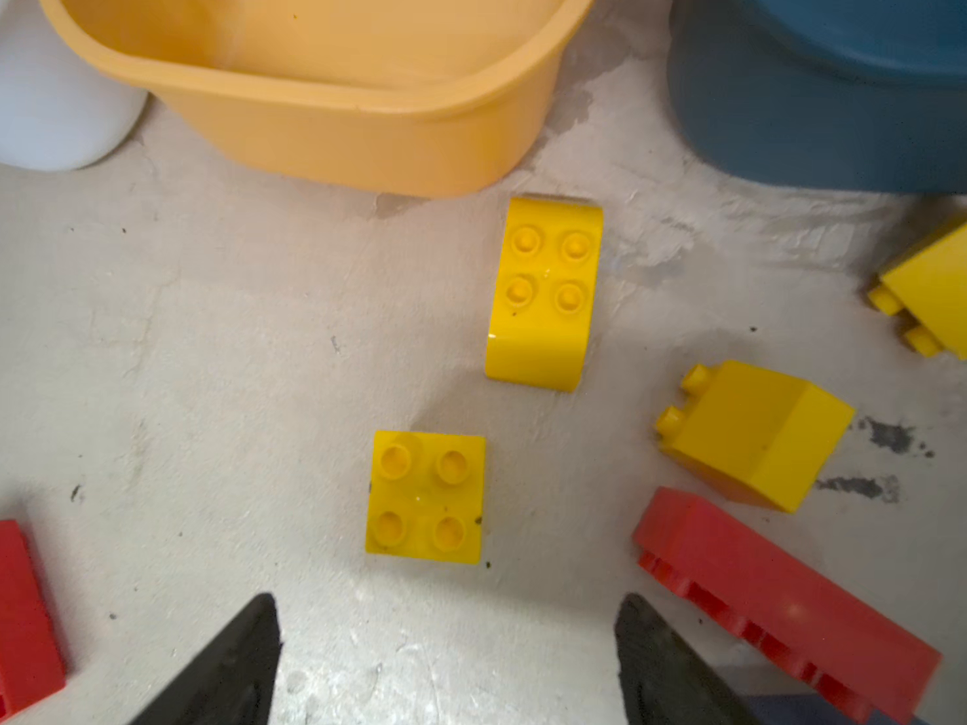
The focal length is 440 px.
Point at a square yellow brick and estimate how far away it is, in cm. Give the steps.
Pixel: (425, 494)
Endpoints: (369, 492), (483, 501)
Span in pixels = sqrt((483 - 369)**2 + (501 - 492)**2) = 114 px
Physical span ~ 3.2 cm
Depth = focal length * physical span / span in pixels = 440 * 3.2 / 114 = 12.4 cm
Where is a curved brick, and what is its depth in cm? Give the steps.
Pixel: (544, 292)
Endpoints: (495, 285), (593, 299)
Span in pixels = sqrt((593 - 495)**2 + (299 - 285)**2) = 99 px
Physical span ~ 3.2 cm
Depth = focal length * physical span / span in pixels = 440 * 3.2 / 99 = 14.2 cm
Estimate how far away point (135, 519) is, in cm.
17.2
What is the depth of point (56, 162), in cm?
18.4
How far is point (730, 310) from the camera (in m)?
0.15
